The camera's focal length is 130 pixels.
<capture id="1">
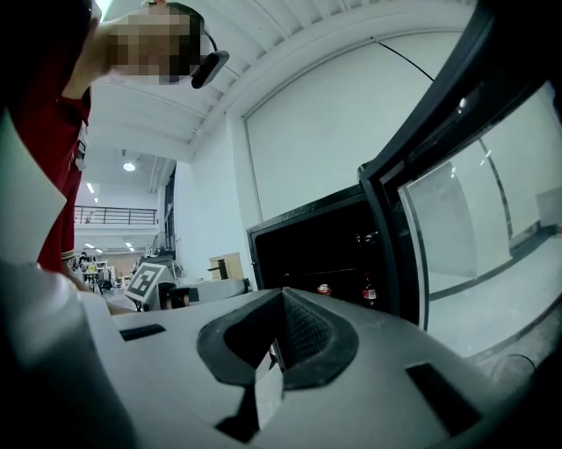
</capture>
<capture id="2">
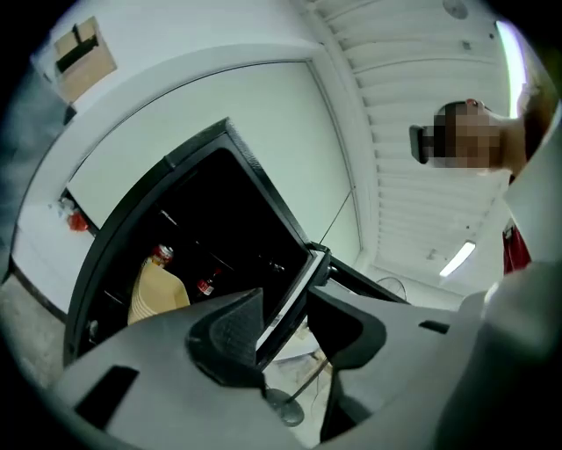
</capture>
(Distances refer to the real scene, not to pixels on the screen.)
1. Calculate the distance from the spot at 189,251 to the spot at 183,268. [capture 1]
About 0.61 m.
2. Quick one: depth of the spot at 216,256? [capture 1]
The spot at 216,256 sits about 1.30 m away.
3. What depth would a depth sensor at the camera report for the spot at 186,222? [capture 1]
Roughly 1.96 m from the viewpoint.
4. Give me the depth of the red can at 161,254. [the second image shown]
It's 0.29 m away.
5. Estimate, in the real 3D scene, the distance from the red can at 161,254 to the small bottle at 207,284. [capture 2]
About 0.17 m apart.
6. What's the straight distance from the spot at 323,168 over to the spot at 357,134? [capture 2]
It comes to 0.69 m.
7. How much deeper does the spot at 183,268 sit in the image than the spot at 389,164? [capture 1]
Roughly 1.99 m.
